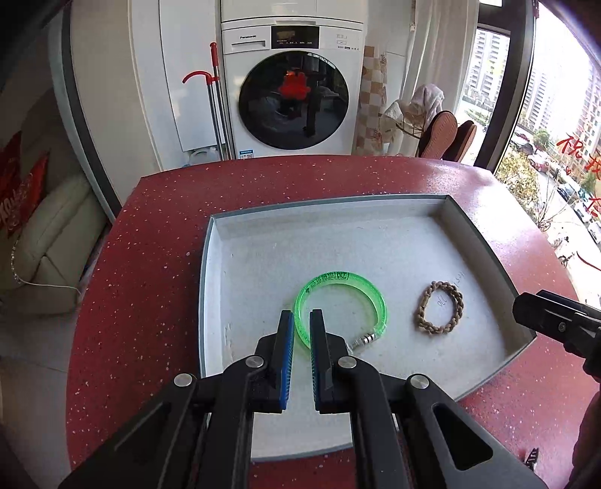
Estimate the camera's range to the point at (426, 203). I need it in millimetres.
Somewhere near 255 millimetres.
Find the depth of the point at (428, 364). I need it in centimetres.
It's roughly 15.7 centimetres from the lens.
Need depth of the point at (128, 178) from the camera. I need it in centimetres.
68.3 centimetres.
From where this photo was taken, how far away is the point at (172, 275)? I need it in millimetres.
Looks like 213 millimetres.
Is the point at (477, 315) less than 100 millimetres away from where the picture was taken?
No.
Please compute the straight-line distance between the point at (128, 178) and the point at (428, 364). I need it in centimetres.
That's roughly 102.8 centimetres.
